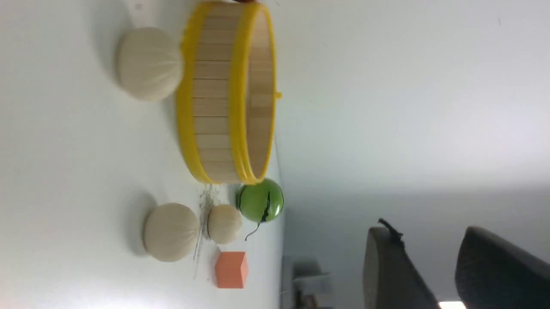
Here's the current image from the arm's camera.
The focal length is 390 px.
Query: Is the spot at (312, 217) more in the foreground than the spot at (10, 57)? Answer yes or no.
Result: No
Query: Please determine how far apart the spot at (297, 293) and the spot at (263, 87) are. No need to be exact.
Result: Around 1005 millimeters
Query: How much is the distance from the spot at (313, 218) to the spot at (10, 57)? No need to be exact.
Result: Around 1124 millimeters
